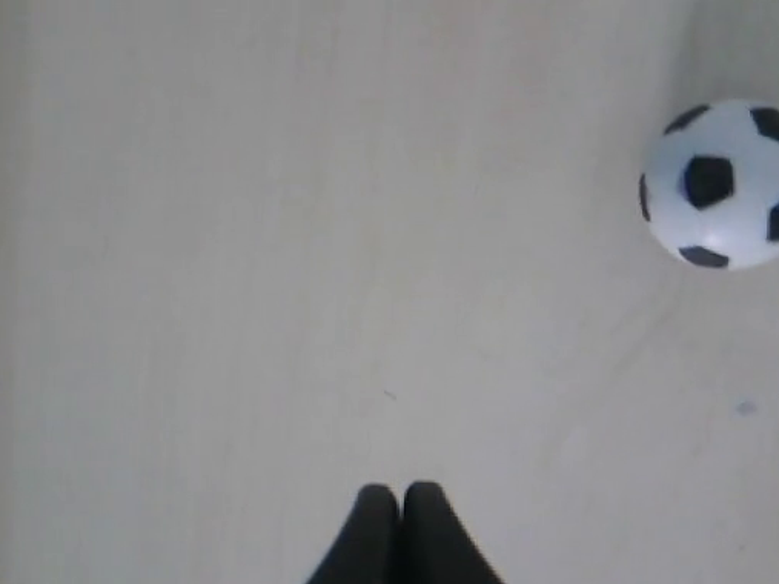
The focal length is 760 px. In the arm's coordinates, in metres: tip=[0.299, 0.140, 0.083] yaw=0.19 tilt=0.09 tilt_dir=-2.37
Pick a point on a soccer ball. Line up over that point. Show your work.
Soccer ball: at (732, 172)
Spot straight below the gripper: (426, 333)
Error right in the image ≈ 0.057 m
Error up in the image ≈ 0.050 m
Image right, in the arm's axes = (cos(yaw), sin(yaw)) = (cos(0.19), sin(0.19)) = (0.982, 0.189)
Image up, in the arm's axes = (-sin(yaw), cos(yaw)) = (-0.189, 0.982)
Move = error right × image right + error up × image up = 0.057 × (0.982, 0.189) + 0.050 × (-0.189, 0.982) = (0.047, 0.060) m
New position = tip + move = (0.299, 0.140) + (0.047, 0.060) = (0.346, 0.200) m
Distance to move = √(0.047² + 0.060²) = 0.076 m
Lined up already (within 0.02 m)? 0.076 ≥ 0.02, so no
